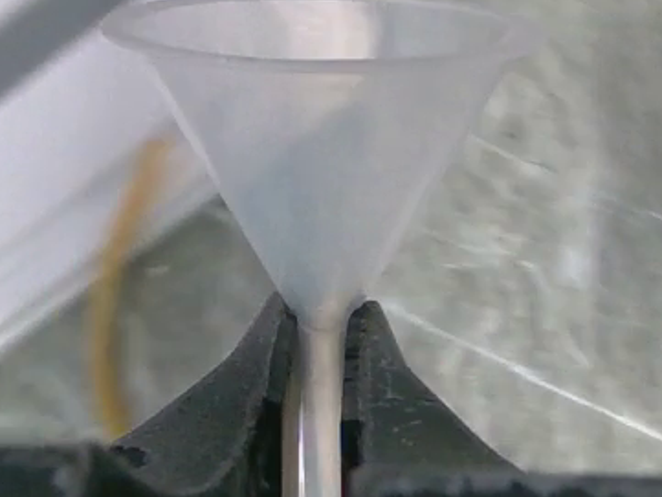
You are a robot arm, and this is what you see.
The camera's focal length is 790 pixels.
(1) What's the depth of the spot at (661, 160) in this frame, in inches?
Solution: 11.7 in
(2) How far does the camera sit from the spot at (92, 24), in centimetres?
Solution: 34.8 cm
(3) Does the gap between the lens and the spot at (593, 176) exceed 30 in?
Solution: no
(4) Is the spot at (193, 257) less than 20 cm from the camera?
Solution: no
